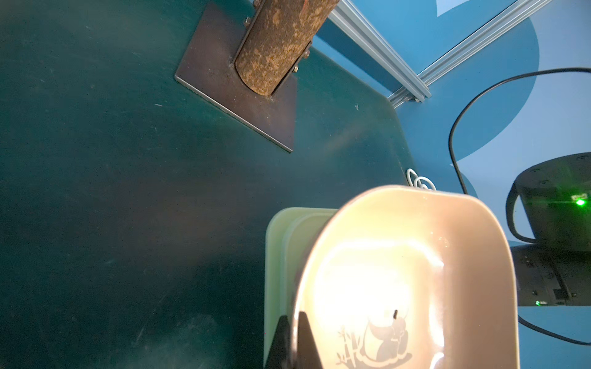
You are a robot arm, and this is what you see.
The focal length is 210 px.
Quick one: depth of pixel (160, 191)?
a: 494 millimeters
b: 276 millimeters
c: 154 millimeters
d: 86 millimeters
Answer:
c
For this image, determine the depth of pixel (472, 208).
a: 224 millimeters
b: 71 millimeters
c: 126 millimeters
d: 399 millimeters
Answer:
c
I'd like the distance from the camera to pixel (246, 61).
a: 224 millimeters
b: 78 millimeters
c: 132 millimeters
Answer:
a
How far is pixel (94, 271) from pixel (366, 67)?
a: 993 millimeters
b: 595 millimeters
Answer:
b
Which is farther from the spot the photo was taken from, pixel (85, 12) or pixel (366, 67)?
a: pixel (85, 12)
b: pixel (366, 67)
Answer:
b
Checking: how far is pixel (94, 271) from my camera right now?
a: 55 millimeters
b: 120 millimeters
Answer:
b
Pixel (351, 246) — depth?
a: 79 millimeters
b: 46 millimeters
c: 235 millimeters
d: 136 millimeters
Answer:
d
